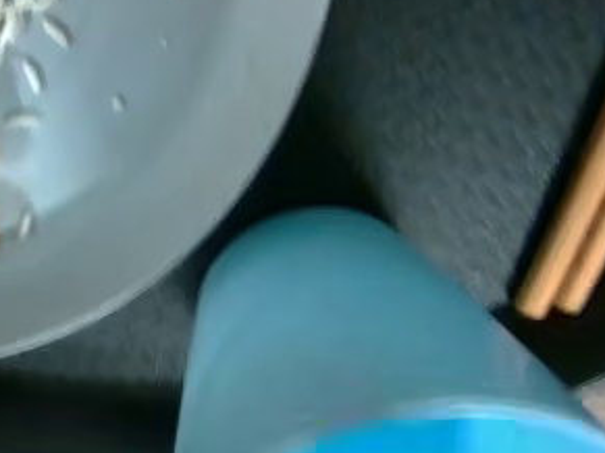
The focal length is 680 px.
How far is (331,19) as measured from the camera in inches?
5.83

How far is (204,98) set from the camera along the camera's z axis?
0.478ft

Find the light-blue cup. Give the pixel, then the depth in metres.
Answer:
(350, 366), 0.096 metres

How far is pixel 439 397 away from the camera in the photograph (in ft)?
0.292

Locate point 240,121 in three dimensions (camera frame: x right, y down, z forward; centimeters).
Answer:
(-1.3, -2.2, 14.1)

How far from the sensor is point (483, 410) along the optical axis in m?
0.089

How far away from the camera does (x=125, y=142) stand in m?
0.147

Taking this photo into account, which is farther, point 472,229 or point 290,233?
point 472,229

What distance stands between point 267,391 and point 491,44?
0.322 ft

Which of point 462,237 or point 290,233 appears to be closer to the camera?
point 290,233

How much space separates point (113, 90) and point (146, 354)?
0.074 metres

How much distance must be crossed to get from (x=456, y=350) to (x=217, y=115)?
73 mm

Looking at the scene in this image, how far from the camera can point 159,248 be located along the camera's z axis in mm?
145

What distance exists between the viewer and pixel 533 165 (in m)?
0.173

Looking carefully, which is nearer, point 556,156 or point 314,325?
point 314,325

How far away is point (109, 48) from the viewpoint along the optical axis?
0.137m

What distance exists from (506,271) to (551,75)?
5.0 cm

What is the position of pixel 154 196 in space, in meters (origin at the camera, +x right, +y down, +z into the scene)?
(-0.034, -0.007, 0.151)
